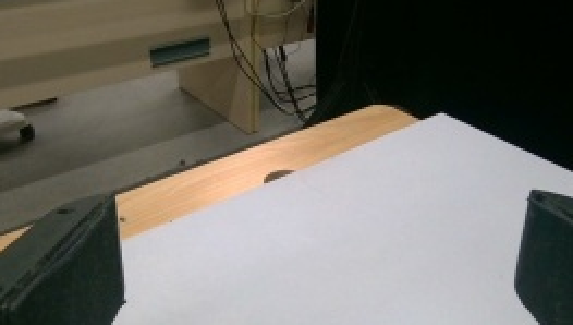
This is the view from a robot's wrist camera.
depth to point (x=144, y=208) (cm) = 48.1
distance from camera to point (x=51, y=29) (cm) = 126.6
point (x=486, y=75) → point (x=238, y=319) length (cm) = 127.4
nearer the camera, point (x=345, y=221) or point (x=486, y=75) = point (x=345, y=221)
